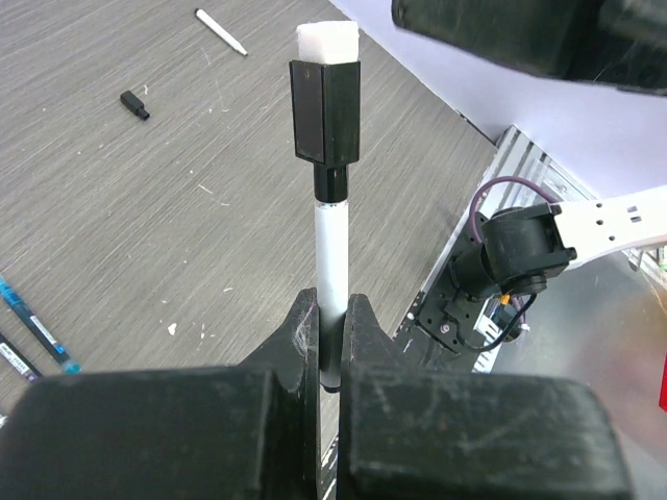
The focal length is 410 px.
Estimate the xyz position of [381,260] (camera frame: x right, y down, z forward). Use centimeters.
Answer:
(5.8, 1.1, 49.5)

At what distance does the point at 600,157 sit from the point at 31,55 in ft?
2.543

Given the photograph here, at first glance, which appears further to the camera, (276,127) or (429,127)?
(429,127)

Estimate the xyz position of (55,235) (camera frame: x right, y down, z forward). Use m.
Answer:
(-0.256, -0.015, 0.372)

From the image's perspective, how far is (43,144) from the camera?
0.395 metres

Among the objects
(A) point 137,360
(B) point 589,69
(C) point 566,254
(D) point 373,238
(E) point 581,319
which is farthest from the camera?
(E) point 581,319

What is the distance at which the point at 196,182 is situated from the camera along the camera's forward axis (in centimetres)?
44.0

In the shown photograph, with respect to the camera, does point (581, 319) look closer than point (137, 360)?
No

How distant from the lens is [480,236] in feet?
1.844

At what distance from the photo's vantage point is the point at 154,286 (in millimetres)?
389

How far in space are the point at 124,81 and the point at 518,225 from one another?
0.450 metres

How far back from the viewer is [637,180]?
640 millimetres

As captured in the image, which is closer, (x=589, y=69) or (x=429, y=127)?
(x=589, y=69)

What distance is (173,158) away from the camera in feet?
1.444

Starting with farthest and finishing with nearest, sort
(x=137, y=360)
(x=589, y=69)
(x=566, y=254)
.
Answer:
(x=566, y=254) > (x=137, y=360) > (x=589, y=69)

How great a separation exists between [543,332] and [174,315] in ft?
1.533

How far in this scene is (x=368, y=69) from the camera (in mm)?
601

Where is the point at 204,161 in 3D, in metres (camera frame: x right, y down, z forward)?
(-0.143, -0.100, 0.452)

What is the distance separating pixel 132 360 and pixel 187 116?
0.273 metres

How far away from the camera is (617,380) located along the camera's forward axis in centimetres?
56.8

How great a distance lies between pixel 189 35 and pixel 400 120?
0.300m

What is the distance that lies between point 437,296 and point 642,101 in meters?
0.403

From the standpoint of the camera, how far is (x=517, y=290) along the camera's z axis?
41.7cm
